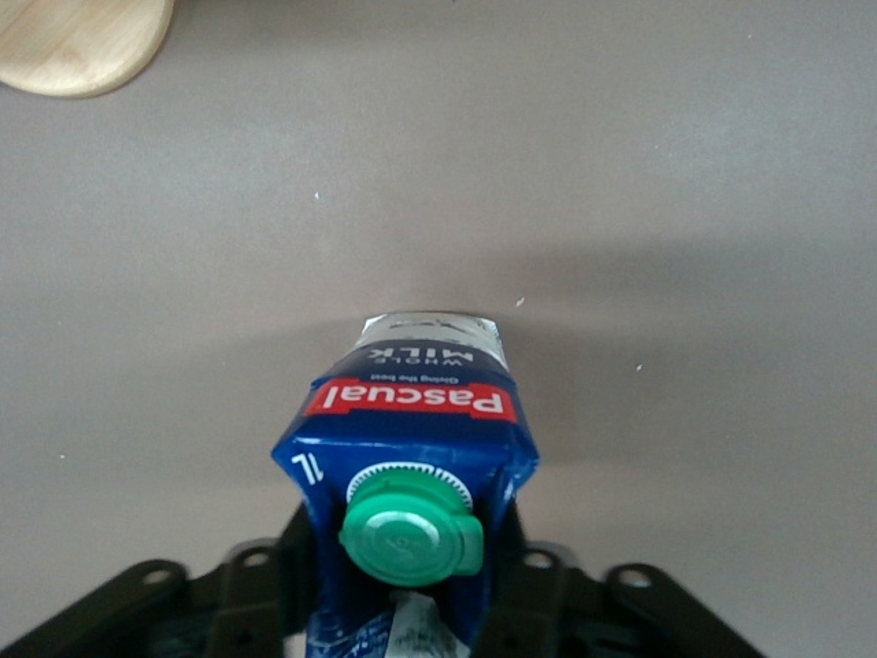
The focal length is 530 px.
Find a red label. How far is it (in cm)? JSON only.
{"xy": [339, 396], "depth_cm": 14.7}
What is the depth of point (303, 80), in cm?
28.5
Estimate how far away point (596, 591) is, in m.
0.112
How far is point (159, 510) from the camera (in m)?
0.339
